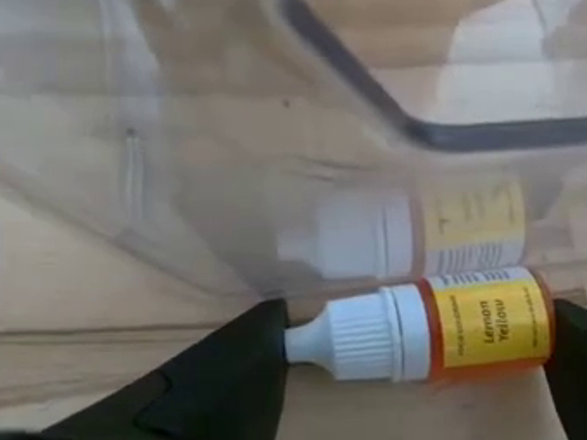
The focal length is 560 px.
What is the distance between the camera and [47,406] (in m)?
0.109

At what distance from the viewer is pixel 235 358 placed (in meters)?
0.080

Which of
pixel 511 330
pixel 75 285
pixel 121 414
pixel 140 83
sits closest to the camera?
pixel 121 414

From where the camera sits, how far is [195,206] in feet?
0.417

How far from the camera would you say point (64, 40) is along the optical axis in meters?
0.143

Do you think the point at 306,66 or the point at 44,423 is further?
the point at 306,66

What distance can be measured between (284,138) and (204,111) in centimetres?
2.0

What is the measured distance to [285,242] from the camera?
123mm

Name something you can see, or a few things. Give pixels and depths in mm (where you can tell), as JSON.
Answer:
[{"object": "small yellow food-colouring bottle", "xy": [458, 330], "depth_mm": 95}, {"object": "clear bin", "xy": [156, 140]}]

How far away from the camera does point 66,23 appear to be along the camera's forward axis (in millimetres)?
145

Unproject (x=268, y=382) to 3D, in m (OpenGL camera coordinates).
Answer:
(-0.004, -0.026, -0.091)

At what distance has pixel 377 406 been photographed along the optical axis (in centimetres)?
10.7

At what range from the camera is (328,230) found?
0.124 meters

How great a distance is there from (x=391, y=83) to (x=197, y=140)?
0.160ft

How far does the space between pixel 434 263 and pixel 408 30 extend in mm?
63

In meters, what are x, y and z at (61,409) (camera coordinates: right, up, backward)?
(-0.043, -0.035, -0.109)

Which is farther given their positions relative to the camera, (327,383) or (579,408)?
(327,383)

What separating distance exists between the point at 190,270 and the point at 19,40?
0.241 ft
